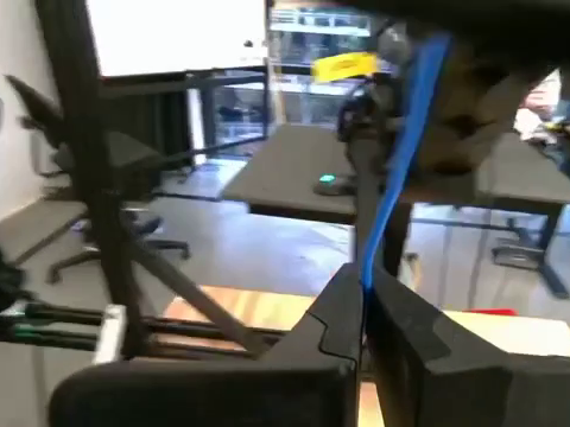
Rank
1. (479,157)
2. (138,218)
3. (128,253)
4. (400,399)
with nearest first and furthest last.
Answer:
(400,399), (479,157), (128,253), (138,218)

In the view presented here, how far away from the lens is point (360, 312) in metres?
0.07

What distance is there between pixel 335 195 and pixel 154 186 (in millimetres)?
2231

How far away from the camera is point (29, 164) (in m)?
2.67

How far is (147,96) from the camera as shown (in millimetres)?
2576

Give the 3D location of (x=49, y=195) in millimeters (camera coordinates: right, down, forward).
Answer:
(-1650, -130, 2881)

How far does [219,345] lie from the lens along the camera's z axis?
25.59 inches

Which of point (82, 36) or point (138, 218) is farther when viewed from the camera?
point (138, 218)

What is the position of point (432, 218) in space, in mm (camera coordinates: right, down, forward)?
(1068, 38, 2669)

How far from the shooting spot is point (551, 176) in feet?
2.63

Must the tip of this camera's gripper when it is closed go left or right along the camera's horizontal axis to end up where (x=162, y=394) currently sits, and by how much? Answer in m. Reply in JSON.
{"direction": "left", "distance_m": 0.034}

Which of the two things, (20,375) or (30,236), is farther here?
(30,236)

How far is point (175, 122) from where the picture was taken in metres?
2.87

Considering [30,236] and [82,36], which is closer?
[82,36]

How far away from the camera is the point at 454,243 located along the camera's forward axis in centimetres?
237.1

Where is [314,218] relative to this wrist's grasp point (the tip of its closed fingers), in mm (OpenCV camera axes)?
(44, -7, 735)

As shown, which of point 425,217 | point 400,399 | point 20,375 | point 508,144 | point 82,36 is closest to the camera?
point 400,399

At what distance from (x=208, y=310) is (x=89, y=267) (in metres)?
1.81

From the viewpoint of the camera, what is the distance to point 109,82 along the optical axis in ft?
7.58

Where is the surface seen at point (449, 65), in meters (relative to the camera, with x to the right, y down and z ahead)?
(0.075, -0.068, 0.168)

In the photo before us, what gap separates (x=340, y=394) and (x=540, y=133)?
9.267 ft

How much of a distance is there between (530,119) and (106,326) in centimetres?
265.5

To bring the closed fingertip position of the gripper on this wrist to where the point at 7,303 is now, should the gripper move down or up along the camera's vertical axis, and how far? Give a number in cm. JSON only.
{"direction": "down", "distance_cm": 13.0}

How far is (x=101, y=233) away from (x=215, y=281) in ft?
5.00

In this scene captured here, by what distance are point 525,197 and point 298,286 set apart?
55.34 inches

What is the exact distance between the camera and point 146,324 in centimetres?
65.0

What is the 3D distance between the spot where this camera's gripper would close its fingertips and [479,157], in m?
0.16
